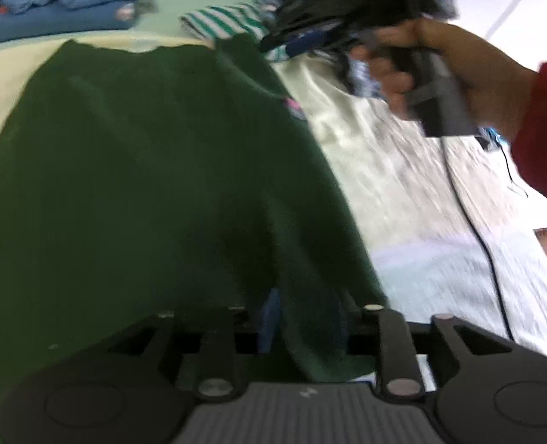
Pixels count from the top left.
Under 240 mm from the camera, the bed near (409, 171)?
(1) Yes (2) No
(2)
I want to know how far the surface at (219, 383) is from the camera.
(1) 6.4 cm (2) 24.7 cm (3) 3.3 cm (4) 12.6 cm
(1)
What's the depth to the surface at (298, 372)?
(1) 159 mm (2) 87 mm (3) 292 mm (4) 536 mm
(1)
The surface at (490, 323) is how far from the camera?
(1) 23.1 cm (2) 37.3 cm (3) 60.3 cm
(1)
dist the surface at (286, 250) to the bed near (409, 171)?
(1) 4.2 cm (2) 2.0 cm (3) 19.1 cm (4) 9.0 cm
(3)
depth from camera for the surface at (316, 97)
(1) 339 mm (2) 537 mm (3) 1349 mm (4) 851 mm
(1)
